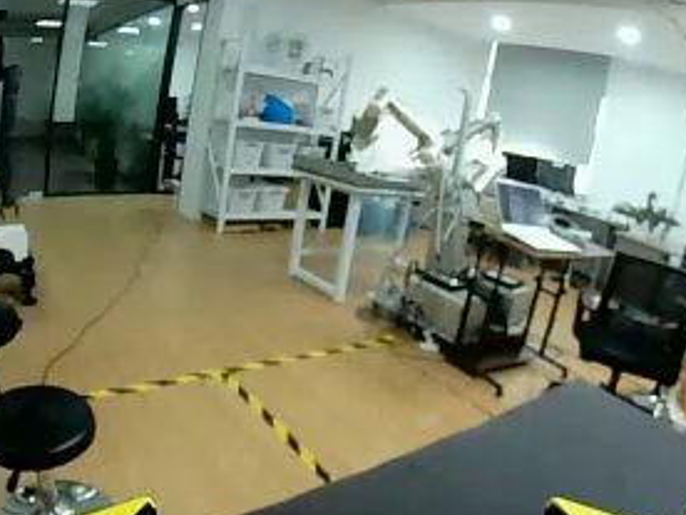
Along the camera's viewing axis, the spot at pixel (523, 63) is 488.6cm out.
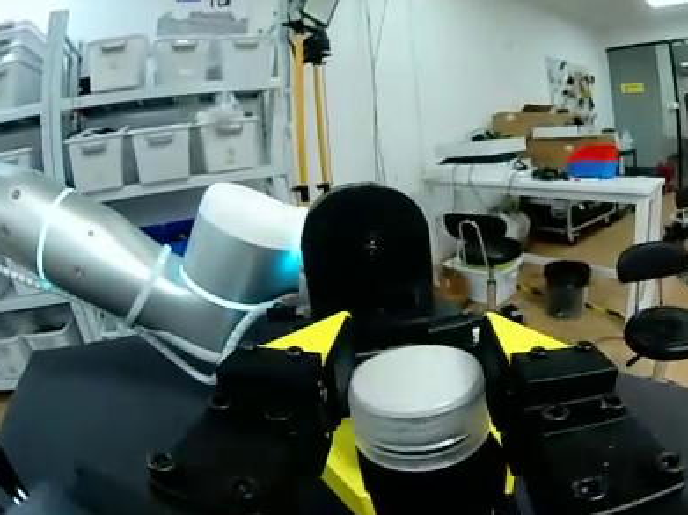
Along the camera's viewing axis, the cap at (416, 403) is 8.8cm out.
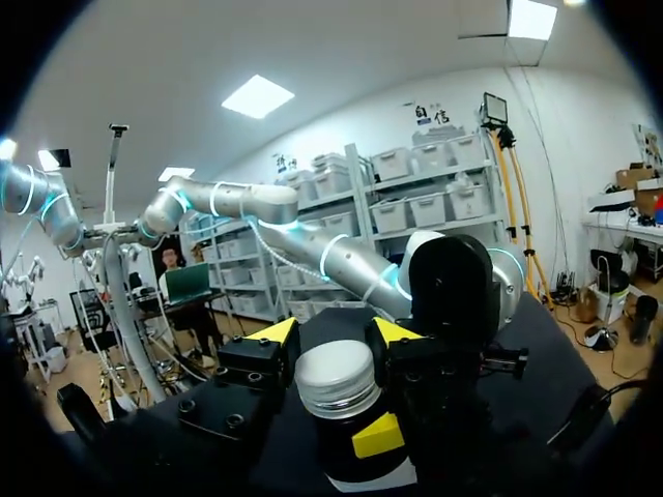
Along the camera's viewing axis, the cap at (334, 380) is 7.9cm out.
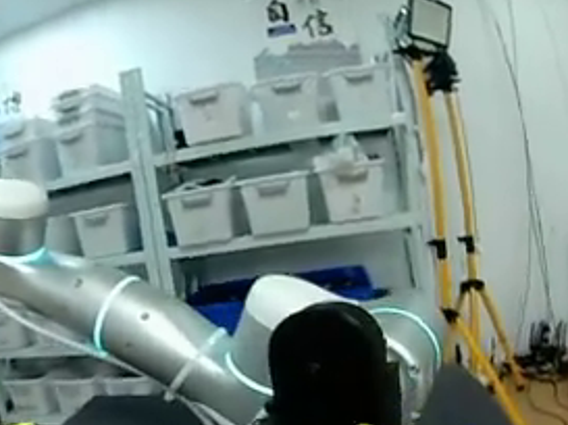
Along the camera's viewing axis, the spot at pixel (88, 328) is 42.7cm out.
